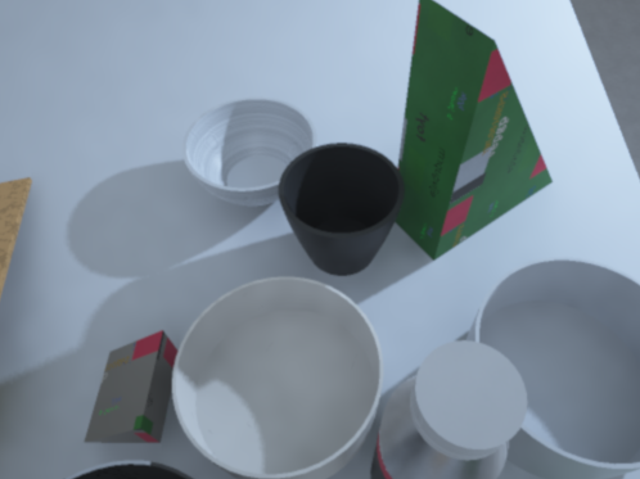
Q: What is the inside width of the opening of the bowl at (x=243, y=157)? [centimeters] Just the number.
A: 8
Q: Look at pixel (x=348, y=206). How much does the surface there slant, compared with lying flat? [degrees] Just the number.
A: 75
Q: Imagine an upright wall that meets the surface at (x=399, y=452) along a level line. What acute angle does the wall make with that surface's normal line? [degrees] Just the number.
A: 73
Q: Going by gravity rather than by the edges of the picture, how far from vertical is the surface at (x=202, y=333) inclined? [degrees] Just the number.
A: 1
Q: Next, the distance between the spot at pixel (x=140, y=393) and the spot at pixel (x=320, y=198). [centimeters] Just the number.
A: 16
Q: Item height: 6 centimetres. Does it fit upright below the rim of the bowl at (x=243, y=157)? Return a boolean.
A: False
